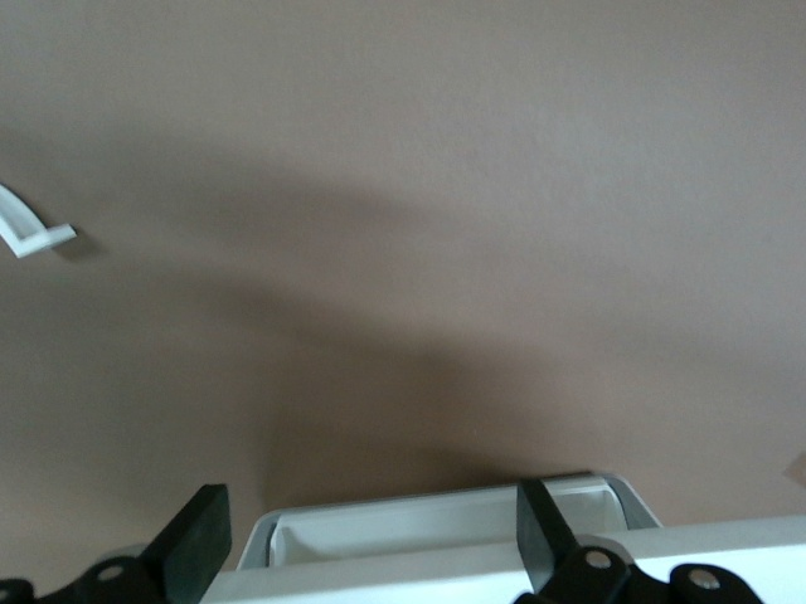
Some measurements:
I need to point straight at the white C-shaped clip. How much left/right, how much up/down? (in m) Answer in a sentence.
The sideways and vertical offset from the gripper's axis to the white C-shaped clip is 0.230 m left and 0.097 m up.
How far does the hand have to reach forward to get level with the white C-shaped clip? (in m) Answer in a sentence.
The forward offset of the white C-shaped clip from the gripper's fingertips along the gripper's pointing direction is 0.147 m.
